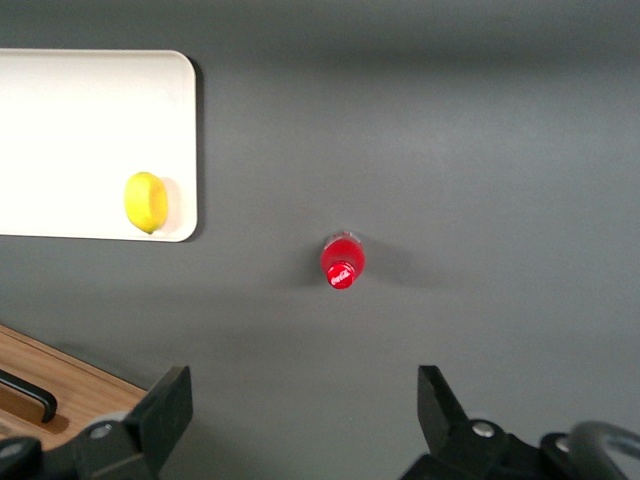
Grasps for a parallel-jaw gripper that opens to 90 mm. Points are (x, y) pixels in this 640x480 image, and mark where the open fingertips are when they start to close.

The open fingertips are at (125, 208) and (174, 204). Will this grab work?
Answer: Yes

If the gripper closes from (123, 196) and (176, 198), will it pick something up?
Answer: Yes

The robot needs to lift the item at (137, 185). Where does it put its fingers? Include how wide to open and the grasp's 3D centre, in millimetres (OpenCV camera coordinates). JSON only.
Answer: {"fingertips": [[120, 191], [179, 198]], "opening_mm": 86, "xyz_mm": [-247, -65, 543]}

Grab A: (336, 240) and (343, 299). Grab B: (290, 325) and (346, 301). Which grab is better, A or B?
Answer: A

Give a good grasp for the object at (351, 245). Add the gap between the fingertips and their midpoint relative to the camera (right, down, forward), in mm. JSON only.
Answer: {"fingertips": [[326, 239], [361, 297]], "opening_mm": 72, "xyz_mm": [20, 30, 405]}

